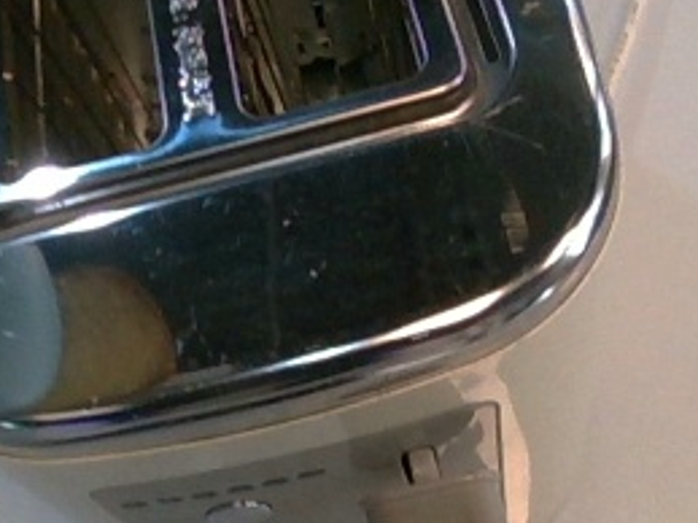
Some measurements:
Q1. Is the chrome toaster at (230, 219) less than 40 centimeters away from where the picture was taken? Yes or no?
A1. yes

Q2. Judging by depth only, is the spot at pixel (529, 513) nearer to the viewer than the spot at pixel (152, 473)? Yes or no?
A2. no

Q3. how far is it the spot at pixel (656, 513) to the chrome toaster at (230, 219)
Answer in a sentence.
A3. The estimated distance from the chrome toaster at (230, 219) to the spot at pixel (656, 513) is 21.3 centimeters.

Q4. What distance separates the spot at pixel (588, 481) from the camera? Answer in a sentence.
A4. Looking through the camera, the spot at pixel (588, 481) is about 35.7 centimeters away.

